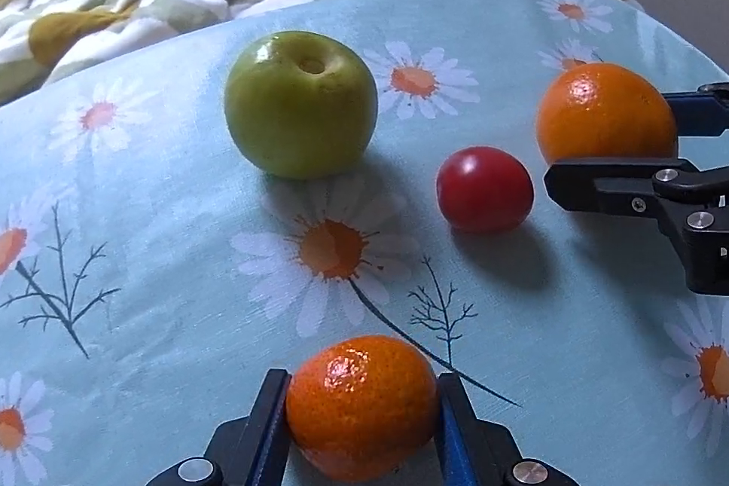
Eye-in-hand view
Viewed upside down, would the green apple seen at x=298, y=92 look higher in the photo than the mandarin seen at x=361, y=405? No
When a scanner sweeps this picture from top to bottom, does it reach the mandarin seen at x=361, y=405 earlier than the green apple? No
